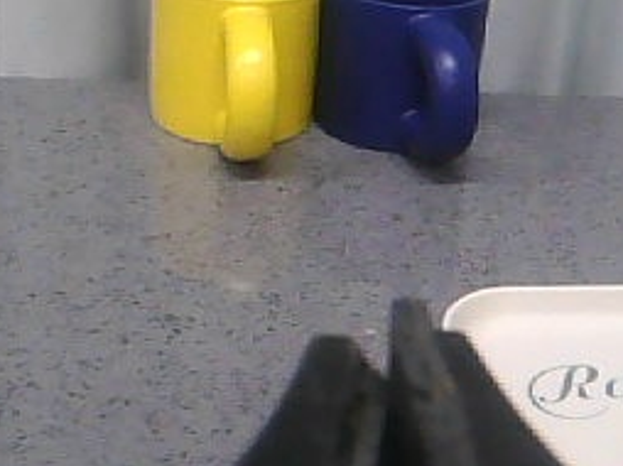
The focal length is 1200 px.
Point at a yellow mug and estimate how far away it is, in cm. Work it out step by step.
Pixel: (236, 11)
Endpoints: (153, 52), (315, 57)
Size in the image = sqrt((315 - 153)^2 + (57 - 52)^2) = 162 px
True size ≈ 8.2 cm
Distance = focal length * true size / size in the image = 1200 * 8.2 / 162 = 60.7 cm
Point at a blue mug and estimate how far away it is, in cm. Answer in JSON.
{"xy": [398, 20], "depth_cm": 59.1}
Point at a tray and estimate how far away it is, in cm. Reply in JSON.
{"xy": [589, 364], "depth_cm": 45.7}
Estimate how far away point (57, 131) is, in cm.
61.0
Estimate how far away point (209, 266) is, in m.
0.50
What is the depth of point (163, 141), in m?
0.61
